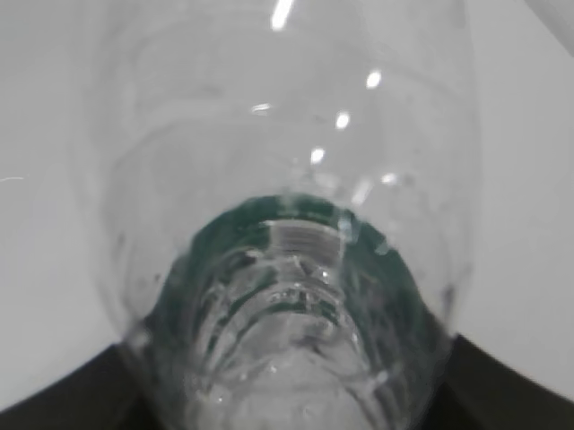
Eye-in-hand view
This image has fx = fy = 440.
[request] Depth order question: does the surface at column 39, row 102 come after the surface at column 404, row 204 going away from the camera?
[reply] No
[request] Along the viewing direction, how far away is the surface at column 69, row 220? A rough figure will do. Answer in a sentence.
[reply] In camera coordinates, the surface at column 69, row 220 has a depth of 22cm.
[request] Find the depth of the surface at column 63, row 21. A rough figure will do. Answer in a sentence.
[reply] The z-distance from the camera to the surface at column 63, row 21 is 25cm.
